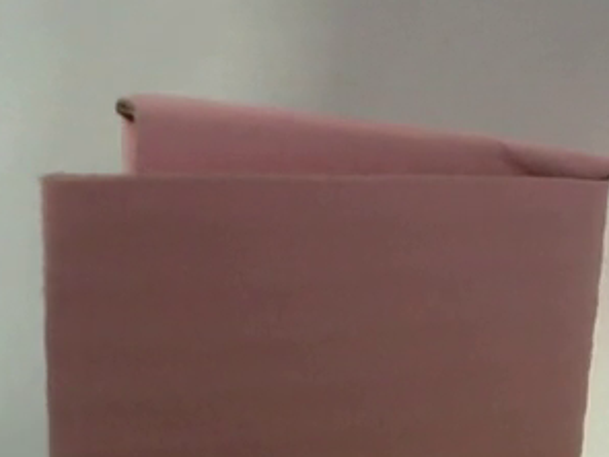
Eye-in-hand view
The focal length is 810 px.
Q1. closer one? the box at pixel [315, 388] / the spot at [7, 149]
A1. Pretty sure it's the box at pixel [315, 388].

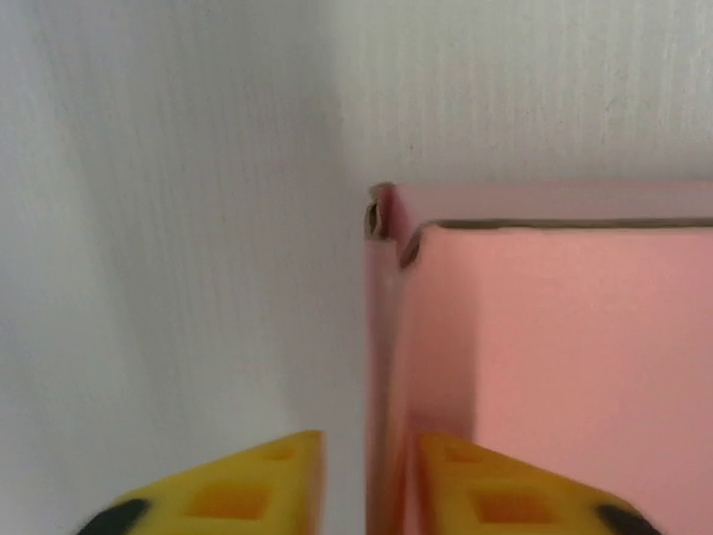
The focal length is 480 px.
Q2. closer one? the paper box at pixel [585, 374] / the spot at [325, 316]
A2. Pretty sure it's the paper box at pixel [585, 374].

